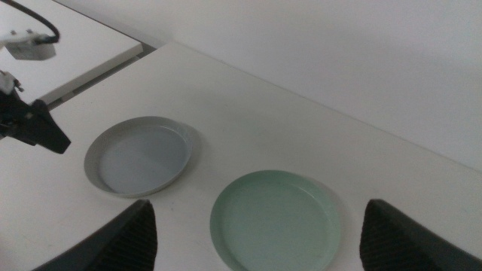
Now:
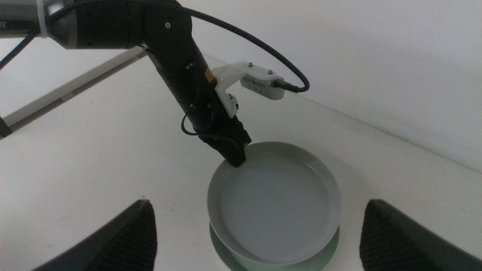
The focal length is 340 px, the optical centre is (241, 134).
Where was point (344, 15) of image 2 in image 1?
[343, 17]
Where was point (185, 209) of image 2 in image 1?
[185, 209]
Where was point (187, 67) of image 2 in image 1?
moved
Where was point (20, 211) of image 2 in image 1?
[21, 210]
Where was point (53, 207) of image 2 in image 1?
[54, 206]
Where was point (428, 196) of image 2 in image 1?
[426, 196]
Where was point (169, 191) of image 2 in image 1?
[170, 191]
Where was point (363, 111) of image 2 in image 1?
[362, 111]
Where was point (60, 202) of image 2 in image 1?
[61, 202]
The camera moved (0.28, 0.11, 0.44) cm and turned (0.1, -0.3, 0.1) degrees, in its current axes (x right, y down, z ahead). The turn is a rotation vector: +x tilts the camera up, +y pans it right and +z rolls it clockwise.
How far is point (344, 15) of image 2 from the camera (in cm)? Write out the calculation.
Match in image 1: (343, 17)
Lens distortion: small
Without the rotation = (343, 17) rotated by (-0.1, 0.3, -0.1) degrees = (345, 17)
Shift in y = 17 − 15 = 2 px, too small to triangulate
Estimated depth ≈ 56.7 cm
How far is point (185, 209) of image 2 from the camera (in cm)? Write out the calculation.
Match in image 1: (185, 209)
Lens distortion: small
Without the rotation = (185, 209) rotated by (-0.1, 0.3, -0.1) degrees = (187, 210)
Shift in x = 187 − 185 = 2 px, too small to triangulate
Estimated depth ≈ 53.0 cm
